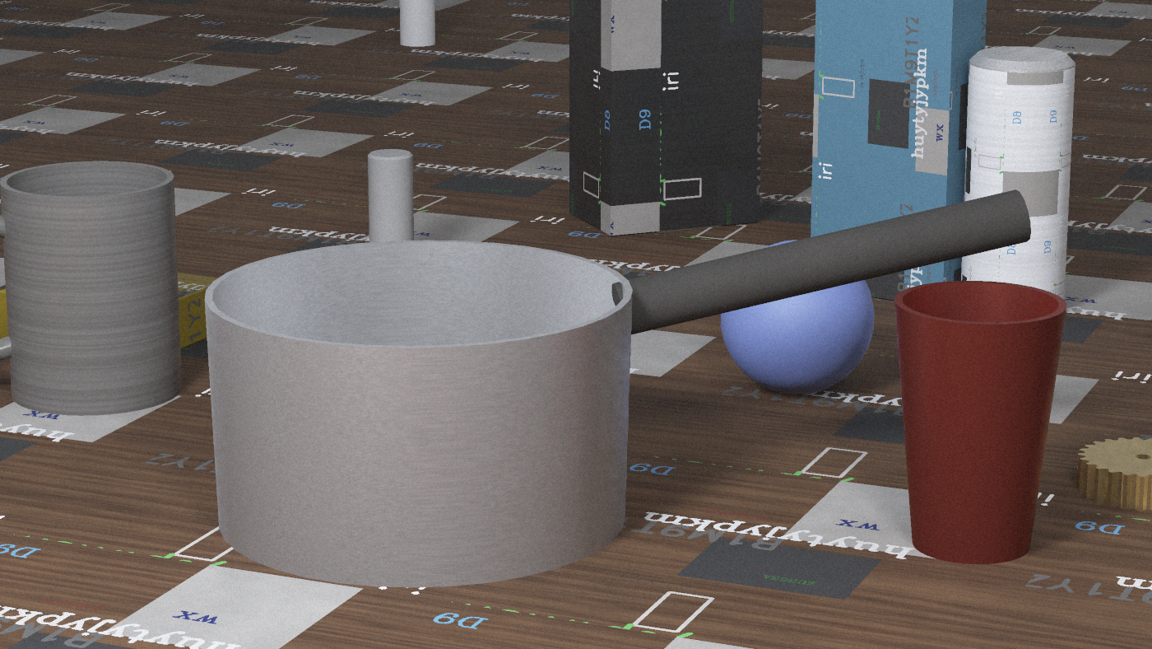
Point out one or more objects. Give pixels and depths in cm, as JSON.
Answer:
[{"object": "can", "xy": [1022, 157], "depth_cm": 141.7}, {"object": "cup", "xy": [976, 413], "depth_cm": 107.5}]

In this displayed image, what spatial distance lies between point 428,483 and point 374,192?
1.581 ft

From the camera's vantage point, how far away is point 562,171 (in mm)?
1794

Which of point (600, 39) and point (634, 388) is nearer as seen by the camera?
point (634, 388)

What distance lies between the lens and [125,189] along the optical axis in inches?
52.50

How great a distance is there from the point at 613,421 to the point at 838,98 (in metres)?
0.417

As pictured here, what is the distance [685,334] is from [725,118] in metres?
0.247

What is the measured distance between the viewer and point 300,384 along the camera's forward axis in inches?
41.73

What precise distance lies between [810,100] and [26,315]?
2.841ft

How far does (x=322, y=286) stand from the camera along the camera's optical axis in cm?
119.7

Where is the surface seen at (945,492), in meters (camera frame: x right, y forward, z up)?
(0.143, 1.091, -0.065)

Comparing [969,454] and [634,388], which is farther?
[634,388]

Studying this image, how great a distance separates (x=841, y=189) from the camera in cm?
148.6

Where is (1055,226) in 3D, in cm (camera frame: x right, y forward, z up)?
(24.3, 143.3, 4.9)

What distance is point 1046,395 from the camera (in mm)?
1085

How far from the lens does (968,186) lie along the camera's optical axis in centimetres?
144.2

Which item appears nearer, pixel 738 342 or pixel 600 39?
pixel 738 342

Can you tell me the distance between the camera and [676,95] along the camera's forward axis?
5.301 ft
